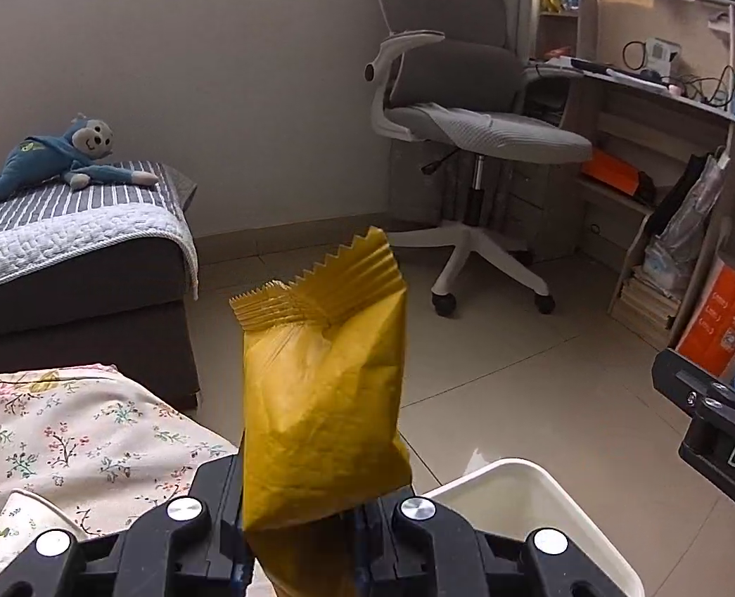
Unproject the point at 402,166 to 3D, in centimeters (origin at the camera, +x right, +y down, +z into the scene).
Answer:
(12.2, -42.9, 137.0)

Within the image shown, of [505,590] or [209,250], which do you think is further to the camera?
[209,250]

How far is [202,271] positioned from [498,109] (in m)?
1.048

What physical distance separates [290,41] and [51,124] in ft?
2.277

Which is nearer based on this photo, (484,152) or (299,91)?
(484,152)

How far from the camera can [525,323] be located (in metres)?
1.113

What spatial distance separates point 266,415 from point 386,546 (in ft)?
0.109

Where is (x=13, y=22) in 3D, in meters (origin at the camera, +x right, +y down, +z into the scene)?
(-0.839, -0.725, 0.640)

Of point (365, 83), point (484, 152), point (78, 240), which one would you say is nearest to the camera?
point (78, 240)

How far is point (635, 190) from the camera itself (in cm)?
121.3

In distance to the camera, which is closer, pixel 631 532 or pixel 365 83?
pixel 631 532

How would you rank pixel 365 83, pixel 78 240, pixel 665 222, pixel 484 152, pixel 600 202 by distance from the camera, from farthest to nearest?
pixel 600 202
pixel 365 83
pixel 665 222
pixel 484 152
pixel 78 240

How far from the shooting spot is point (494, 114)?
48.50 inches

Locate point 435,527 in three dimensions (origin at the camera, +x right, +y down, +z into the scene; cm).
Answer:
(1.4, 4.2, 7.2)

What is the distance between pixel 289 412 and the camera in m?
0.066

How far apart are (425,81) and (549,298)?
68.7 centimetres

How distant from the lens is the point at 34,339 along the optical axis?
0.508 meters

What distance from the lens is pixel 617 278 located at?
4.768 ft

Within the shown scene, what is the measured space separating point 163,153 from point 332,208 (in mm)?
572

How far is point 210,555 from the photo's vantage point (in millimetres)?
64

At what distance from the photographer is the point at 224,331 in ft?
3.163

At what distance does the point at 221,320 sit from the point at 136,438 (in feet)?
2.156

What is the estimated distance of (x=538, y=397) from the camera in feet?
2.840
